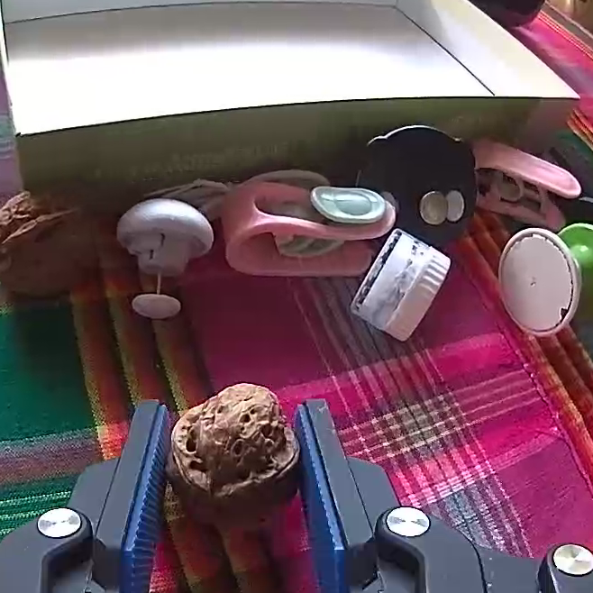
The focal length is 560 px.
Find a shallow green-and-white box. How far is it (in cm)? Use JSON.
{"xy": [150, 68], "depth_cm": 22.1}
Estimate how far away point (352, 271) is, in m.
0.16
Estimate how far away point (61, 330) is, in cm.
14.1
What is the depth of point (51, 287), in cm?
14.0
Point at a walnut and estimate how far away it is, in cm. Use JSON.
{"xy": [236, 450], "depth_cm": 9.9}
